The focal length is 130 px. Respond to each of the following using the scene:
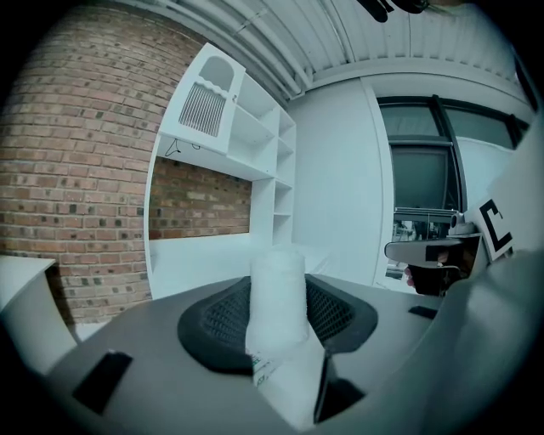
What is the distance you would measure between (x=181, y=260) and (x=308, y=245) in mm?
1075

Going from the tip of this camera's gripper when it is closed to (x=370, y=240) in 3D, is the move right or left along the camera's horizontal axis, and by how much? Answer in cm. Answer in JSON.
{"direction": "right", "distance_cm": 82.7}

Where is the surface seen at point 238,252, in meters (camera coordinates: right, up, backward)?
(-0.199, -0.207, -0.702)

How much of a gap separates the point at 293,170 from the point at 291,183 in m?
0.123

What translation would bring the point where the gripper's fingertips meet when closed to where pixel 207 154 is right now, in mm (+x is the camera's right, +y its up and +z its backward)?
(-308, 339, -407)

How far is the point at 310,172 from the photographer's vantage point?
1.259m

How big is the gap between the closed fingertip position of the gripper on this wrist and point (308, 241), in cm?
119.9

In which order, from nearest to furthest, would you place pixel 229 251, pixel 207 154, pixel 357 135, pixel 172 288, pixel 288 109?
pixel 172 288
pixel 207 154
pixel 229 251
pixel 357 135
pixel 288 109

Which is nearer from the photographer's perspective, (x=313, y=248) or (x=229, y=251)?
(x=229, y=251)

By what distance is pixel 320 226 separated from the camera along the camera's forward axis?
1.191 metres

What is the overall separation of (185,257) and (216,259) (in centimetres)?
14.9

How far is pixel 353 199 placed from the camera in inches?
40.92

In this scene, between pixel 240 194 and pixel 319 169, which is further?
pixel 319 169

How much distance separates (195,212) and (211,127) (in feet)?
1.620

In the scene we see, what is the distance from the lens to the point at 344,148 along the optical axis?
3.527 feet

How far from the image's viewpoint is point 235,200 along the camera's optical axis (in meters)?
0.956

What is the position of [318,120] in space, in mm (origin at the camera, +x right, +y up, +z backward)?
(509, 1095, -1213)

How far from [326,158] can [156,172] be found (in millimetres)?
1365

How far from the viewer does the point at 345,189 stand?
1.077 meters

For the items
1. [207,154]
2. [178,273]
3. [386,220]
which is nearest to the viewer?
[178,273]

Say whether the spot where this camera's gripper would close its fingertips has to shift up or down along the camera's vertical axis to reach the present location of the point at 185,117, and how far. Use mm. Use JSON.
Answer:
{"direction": "up", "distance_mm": 431}

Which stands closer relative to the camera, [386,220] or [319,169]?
[386,220]

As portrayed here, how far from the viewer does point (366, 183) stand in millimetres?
976

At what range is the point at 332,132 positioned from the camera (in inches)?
44.64

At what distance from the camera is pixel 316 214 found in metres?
1.214

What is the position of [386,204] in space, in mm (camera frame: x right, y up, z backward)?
(960, 104, -884)

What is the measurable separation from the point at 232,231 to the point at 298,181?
84.8 cm
